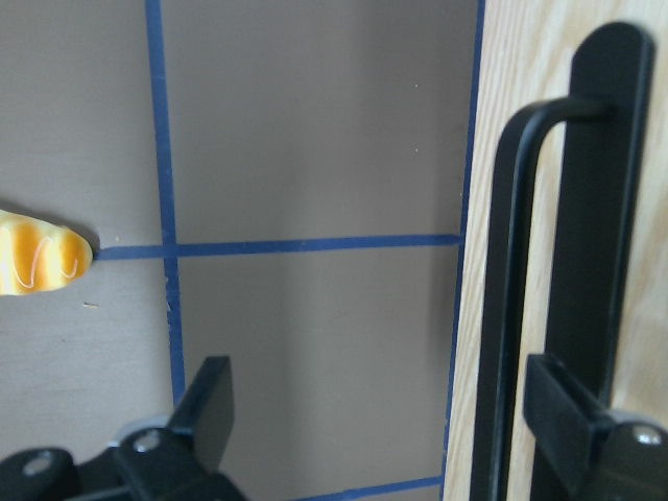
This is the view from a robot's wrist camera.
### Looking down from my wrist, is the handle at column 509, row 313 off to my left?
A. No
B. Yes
A.

